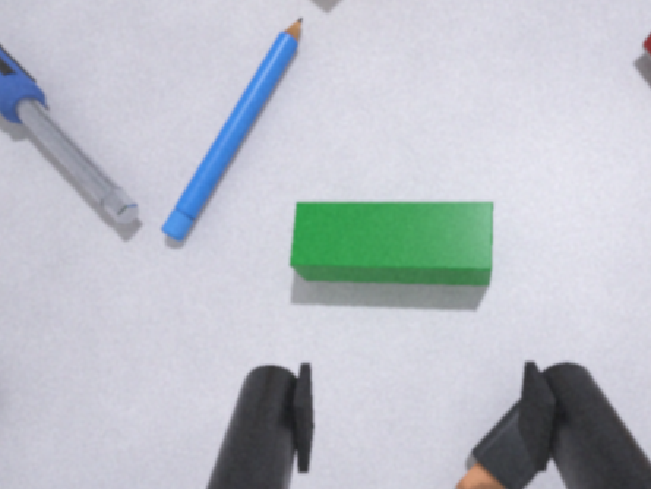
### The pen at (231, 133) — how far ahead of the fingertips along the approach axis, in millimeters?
117 millimeters

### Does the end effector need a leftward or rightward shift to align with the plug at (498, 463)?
right

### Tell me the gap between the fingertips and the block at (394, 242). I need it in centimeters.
6.9 centimeters

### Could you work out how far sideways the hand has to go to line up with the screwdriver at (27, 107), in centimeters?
14.0 centimeters left

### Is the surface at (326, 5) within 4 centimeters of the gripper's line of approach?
no

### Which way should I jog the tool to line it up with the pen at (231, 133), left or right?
left

